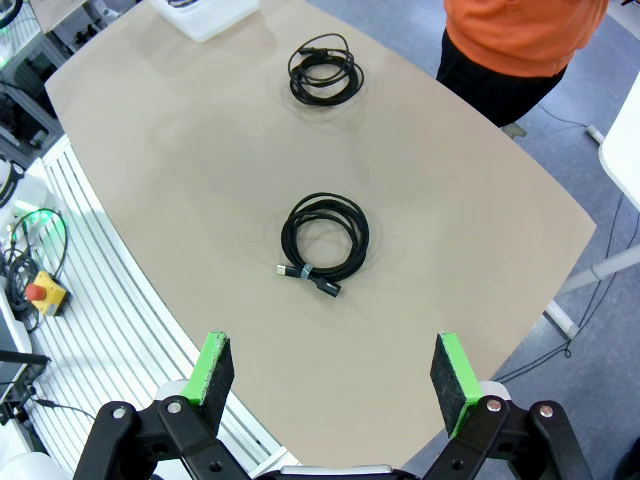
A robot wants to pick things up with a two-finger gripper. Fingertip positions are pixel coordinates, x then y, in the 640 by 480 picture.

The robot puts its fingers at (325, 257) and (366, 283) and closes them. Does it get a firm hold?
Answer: Yes

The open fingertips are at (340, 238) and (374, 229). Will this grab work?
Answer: Yes

